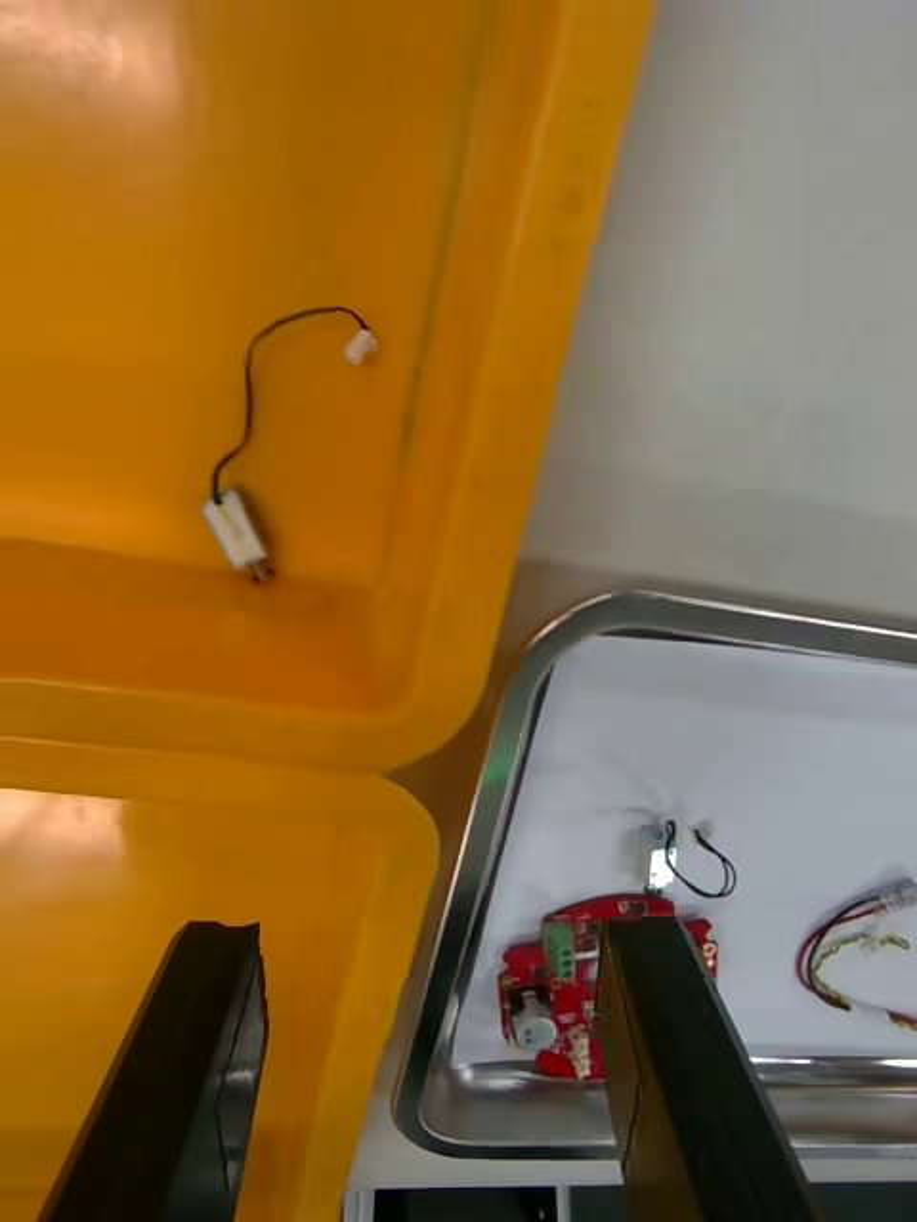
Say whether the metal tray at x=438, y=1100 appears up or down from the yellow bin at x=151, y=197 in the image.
down
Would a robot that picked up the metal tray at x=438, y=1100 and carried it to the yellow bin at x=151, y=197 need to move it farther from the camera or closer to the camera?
closer
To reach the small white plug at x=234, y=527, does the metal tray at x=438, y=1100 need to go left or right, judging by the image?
left
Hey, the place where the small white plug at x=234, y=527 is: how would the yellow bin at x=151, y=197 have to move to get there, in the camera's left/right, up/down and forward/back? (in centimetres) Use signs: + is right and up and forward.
[1.4, -8.0, 2.5]
